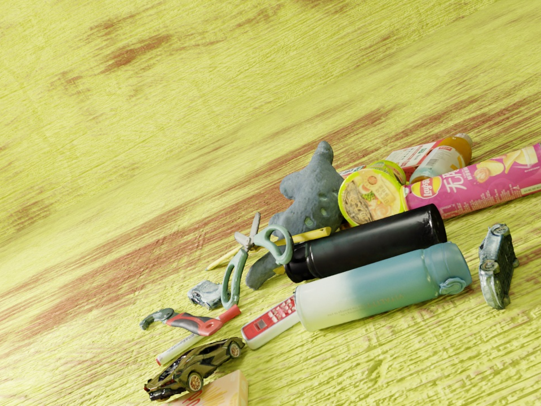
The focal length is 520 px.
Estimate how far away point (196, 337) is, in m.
0.796
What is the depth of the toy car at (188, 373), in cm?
67.3
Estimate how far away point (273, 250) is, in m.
0.824
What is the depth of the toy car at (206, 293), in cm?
91.4
